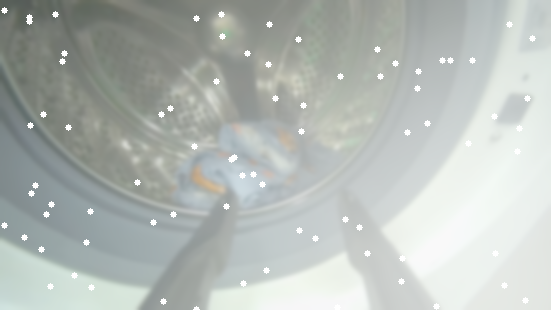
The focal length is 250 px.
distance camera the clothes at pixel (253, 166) 283 mm
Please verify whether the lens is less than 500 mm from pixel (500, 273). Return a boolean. True
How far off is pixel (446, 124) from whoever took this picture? 139 mm
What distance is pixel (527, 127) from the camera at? 146 mm
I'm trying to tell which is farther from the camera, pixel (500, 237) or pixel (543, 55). Pixel (500, 237)
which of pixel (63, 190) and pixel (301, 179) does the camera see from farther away Pixel (301, 179)
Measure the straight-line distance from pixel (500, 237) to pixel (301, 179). 187 mm
